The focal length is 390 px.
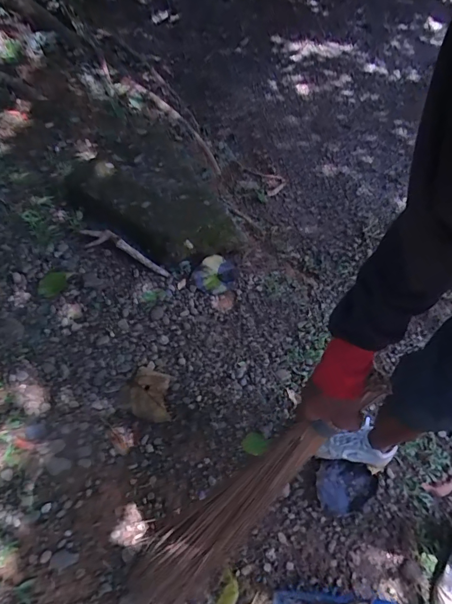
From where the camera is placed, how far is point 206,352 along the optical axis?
1191 millimetres

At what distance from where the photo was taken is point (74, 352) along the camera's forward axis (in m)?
1.104

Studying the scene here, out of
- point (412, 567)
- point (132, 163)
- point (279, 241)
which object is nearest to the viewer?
point (412, 567)

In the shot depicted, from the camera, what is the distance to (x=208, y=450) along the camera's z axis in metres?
1.027

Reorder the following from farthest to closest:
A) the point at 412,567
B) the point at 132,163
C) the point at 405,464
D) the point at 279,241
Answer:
the point at 279,241 > the point at 132,163 > the point at 405,464 > the point at 412,567

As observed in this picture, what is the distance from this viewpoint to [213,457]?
1018mm

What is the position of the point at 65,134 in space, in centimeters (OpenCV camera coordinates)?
(-61.5, -64.2, 151.3)

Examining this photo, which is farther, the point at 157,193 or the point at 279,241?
the point at 279,241

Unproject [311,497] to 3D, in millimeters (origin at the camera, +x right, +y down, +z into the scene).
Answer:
(217, 492, 996)

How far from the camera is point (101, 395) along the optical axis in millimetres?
1049

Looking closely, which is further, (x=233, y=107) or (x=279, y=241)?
(x=233, y=107)

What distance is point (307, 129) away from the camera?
2.280 metres

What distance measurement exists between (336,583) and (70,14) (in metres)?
2.279

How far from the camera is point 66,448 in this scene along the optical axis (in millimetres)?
969

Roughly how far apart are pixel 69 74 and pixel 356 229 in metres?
1.363

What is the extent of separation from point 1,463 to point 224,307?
73.9cm

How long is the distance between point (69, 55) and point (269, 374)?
1515mm

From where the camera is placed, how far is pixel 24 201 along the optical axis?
1.310 meters

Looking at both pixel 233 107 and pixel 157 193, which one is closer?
pixel 157 193

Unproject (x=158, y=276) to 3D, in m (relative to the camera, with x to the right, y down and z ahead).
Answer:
(-0.219, -0.083, 1.275)

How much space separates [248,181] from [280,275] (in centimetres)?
64.3

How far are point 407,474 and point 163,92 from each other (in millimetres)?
2011

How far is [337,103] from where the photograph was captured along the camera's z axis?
2.546m
